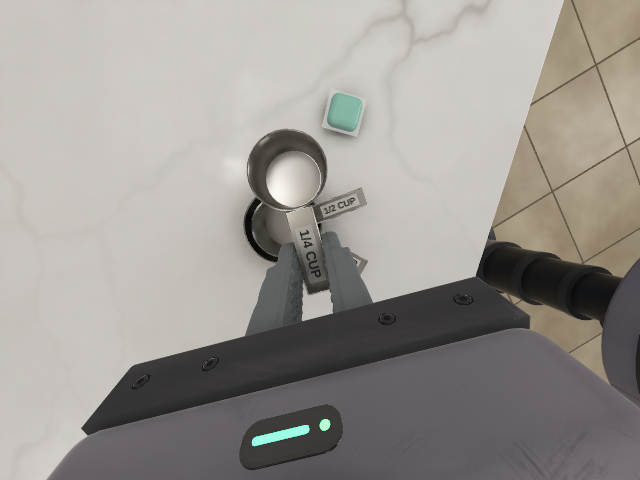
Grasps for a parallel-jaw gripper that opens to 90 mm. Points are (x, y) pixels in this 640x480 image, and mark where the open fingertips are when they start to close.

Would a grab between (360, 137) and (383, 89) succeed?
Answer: No

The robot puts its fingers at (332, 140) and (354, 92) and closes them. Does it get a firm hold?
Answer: Yes

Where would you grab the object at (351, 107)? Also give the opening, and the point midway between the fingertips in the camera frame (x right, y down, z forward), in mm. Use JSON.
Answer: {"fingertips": [[317, 105], [369, 125]], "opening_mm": 67, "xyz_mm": [28, -149, 294]}

